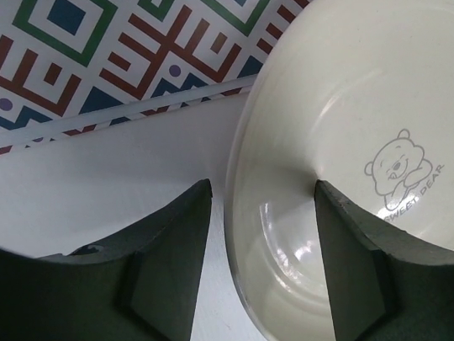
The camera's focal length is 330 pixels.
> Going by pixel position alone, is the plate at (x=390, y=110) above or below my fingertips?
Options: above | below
above
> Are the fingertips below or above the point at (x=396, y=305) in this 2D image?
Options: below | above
above
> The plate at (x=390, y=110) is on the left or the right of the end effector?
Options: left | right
right
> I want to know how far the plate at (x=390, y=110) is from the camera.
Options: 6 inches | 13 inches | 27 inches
6 inches
